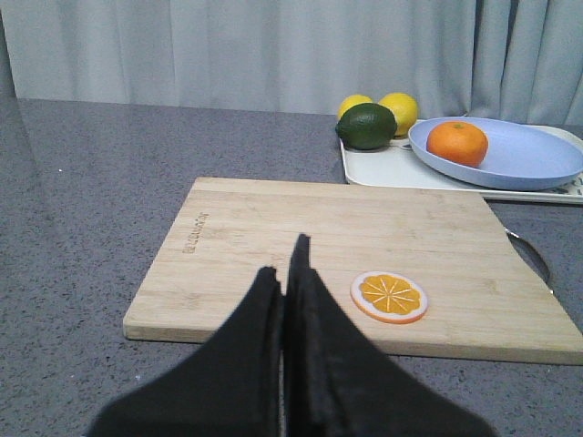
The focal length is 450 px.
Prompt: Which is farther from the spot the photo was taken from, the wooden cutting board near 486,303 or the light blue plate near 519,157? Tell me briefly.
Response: The light blue plate, by depth.

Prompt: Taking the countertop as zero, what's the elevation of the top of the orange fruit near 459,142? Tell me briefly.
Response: Its top is 64 mm up.

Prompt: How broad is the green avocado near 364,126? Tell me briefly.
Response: Approximately 87 mm.

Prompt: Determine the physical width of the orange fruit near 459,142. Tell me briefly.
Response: 74 mm

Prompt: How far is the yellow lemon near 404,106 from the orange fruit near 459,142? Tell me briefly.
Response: It's about 147 mm.

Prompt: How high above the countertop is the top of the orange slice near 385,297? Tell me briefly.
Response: Its top is 21 mm up.

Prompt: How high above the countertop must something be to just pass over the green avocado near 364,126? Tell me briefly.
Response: Its top is 64 mm up.

